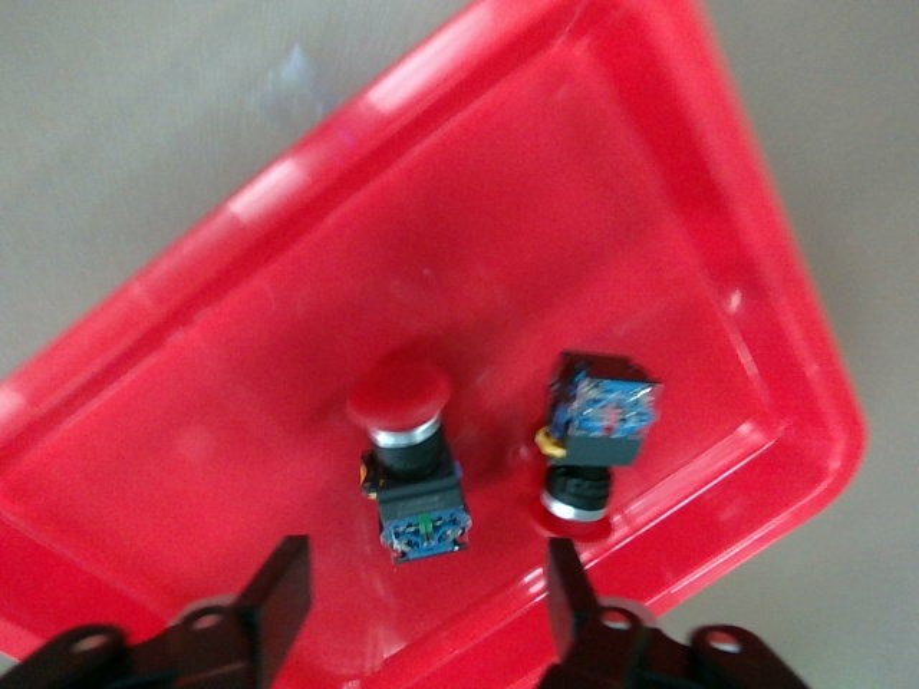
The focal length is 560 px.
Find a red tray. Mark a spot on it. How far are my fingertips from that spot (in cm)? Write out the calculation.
Where the fingertips would meet: at (429, 561), depth ≈ 16.4 cm
Red tray: at (543, 187), depth ≈ 20.5 cm
Ahead = object depth - fingertip depth = 20.5 - 16.4 = 4.1 cm
Right of the fingertips ≈ 4.0 cm
Down from the fingertips ≈ -12.3 cm
Total distance = √(ahead² + right² + down²) = √(4.1² + 4.0² + (-12.3)²) = 13.6 cm
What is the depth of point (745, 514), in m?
0.266
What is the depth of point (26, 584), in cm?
21.8
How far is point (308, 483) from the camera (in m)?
0.240
